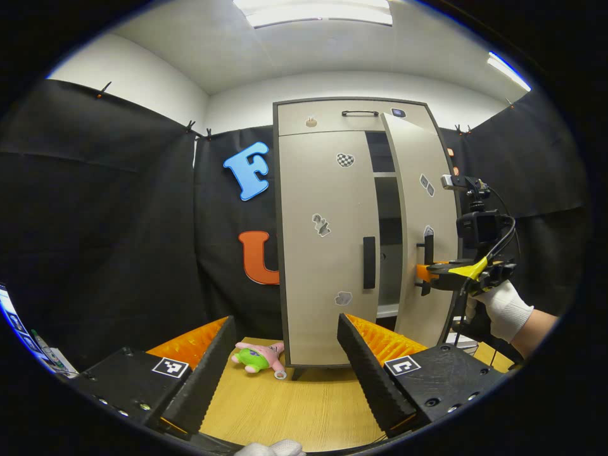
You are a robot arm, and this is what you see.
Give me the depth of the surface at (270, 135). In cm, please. 102.7 cm
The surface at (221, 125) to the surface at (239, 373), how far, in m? 1.871 m
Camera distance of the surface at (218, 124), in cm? 138.4 cm
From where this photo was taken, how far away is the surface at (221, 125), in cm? 138.1 cm
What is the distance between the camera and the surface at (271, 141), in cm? 102.4 cm
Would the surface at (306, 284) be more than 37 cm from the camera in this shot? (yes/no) yes
